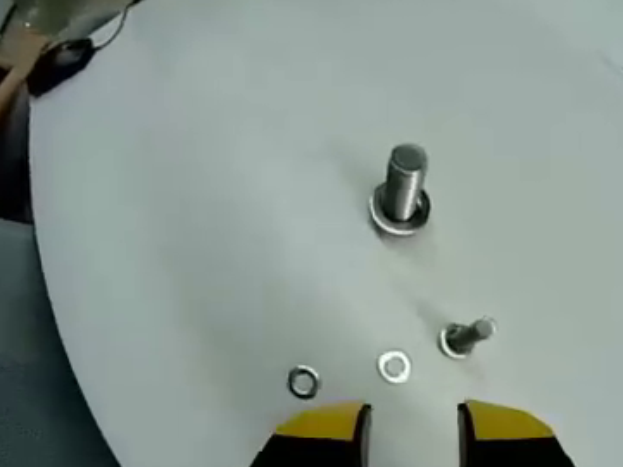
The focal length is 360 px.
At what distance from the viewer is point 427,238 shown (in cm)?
21.6

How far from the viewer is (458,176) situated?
0.230 metres

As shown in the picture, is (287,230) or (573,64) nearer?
(287,230)

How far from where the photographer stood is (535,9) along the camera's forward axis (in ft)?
0.997

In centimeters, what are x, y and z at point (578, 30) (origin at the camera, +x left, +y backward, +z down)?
(-28.9, -28.7, -24.5)

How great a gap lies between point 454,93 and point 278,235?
17.5 centimetres

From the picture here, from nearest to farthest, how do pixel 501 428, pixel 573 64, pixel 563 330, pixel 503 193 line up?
1. pixel 501 428
2. pixel 563 330
3. pixel 503 193
4. pixel 573 64

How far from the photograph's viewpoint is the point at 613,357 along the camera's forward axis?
16.6cm

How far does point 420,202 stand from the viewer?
206 mm

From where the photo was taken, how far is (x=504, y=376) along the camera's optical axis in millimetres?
177

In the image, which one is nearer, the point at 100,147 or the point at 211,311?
the point at 211,311

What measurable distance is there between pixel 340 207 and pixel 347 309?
6.5cm

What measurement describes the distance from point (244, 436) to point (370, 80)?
0.881 ft

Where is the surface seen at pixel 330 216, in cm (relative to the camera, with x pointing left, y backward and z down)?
(-1.2, -23.0, -1.1)

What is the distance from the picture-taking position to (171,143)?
0.273m

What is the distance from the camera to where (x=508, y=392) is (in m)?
0.173

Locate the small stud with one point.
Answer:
(466, 336)

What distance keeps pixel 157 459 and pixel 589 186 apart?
359 millimetres
